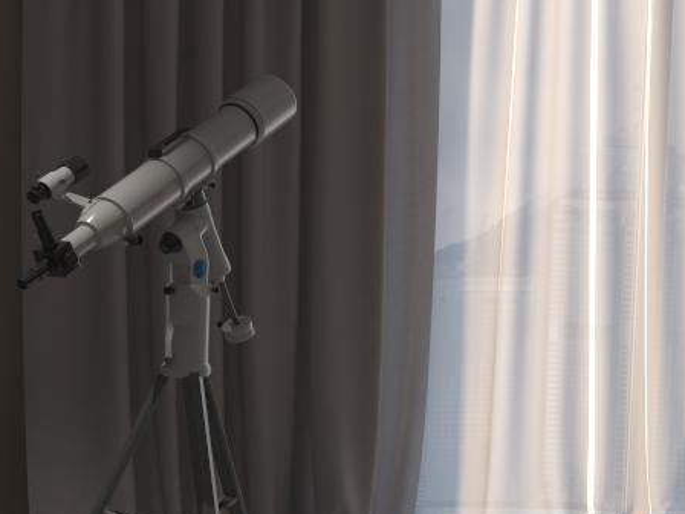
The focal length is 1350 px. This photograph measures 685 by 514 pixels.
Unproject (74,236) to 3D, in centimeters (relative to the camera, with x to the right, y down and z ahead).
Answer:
(-50, -4, 276)

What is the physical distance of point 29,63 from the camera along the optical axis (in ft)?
11.7

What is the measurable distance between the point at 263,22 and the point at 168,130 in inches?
14.8

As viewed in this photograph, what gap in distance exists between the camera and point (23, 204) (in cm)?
356

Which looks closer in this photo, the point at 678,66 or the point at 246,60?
the point at 246,60

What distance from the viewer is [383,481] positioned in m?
3.75

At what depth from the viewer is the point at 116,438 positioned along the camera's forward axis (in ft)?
11.6

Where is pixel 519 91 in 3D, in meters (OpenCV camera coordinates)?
(0.51, -0.49, 3.98)

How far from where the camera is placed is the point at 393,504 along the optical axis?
12.3 feet

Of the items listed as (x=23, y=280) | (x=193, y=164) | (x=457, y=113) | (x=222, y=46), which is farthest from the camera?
(x=457, y=113)

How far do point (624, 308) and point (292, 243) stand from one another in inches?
41.3

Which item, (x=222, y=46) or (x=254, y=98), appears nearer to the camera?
(x=254, y=98)

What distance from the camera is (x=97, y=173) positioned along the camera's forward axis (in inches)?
140

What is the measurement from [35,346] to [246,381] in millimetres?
502

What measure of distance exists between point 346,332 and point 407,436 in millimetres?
362

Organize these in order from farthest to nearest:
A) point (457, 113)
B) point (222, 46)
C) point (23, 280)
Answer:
point (457, 113), point (222, 46), point (23, 280)

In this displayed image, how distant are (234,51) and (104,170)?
1.53 feet

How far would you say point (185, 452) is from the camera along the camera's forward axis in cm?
364

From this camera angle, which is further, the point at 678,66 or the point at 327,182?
the point at 678,66

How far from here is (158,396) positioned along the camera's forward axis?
3.04 m

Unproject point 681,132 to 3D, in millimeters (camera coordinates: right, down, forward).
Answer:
(1024, -389, 4045)

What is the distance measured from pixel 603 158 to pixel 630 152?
0.10 metres

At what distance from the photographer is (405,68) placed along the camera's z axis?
3752mm
